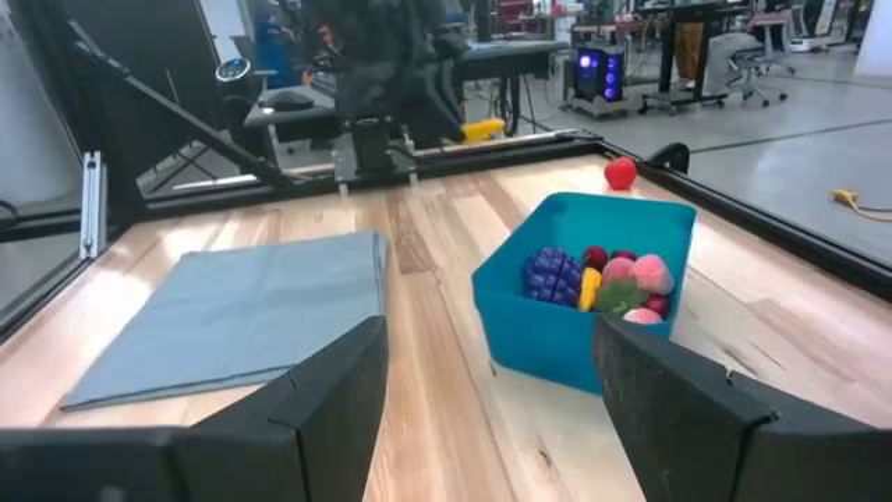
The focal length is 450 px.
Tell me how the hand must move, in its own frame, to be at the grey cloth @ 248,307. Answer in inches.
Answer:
7.6 in left; 5.4 in down; 10.8 in forward
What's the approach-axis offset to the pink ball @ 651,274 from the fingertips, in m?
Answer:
~0.217 m
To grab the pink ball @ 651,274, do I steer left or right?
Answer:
Right
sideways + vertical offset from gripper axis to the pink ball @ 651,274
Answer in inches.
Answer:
5.6 in right; 3.1 in down
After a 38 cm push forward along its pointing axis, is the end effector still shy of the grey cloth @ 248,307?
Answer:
No
